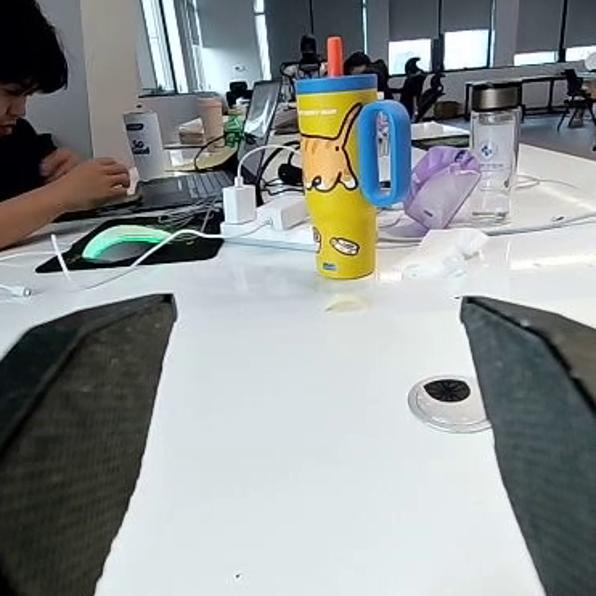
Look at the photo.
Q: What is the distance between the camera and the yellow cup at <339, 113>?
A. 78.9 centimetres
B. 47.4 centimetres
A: B. 47.4 centimetres
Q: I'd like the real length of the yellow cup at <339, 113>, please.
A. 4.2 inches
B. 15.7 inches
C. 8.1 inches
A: C. 8.1 inches
